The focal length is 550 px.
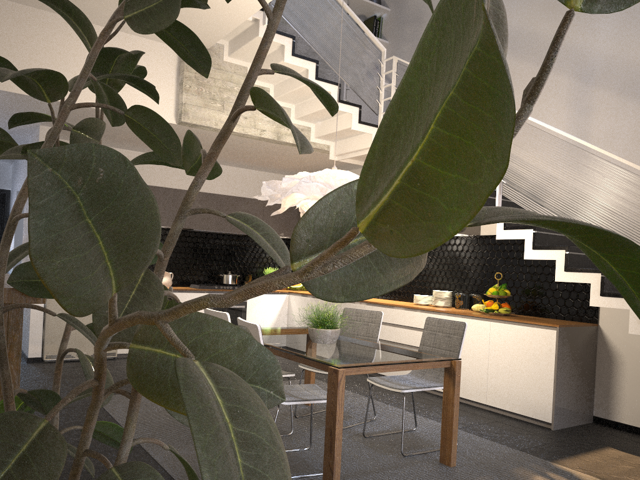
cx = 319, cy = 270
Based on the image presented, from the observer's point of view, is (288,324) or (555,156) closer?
(555,156)

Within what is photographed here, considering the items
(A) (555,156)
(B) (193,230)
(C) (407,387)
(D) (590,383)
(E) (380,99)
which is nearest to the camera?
(C) (407,387)

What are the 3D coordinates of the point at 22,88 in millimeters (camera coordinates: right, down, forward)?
(-591, -361, 1099)

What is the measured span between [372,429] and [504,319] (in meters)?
1.68

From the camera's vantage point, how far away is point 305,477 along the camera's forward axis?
10.8ft

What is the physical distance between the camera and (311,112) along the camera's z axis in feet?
20.5

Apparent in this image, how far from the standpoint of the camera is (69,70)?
5348 mm

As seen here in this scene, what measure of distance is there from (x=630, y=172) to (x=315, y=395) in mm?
2677

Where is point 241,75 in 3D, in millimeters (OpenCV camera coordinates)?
(-874, -2173, 6164)

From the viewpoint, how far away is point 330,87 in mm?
5825

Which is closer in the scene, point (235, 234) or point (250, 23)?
point (250, 23)

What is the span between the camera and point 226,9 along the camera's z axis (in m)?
4.99

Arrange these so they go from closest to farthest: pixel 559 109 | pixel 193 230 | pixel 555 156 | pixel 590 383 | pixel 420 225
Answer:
1. pixel 420 225
2. pixel 555 156
3. pixel 590 383
4. pixel 559 109
5. pixel 193 230

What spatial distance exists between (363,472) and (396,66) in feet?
14.3

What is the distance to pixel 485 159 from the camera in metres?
0.30

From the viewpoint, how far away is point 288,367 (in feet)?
22.7

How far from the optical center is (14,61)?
5.08 meters

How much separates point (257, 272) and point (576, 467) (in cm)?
576

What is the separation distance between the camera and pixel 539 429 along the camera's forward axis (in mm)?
4648

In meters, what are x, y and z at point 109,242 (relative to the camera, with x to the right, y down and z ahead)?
(-0.17, -0.02, 0.44)

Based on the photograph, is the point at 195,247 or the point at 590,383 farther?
the point at 195,247

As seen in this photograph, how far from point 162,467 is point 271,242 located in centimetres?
296

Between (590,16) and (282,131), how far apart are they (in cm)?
333
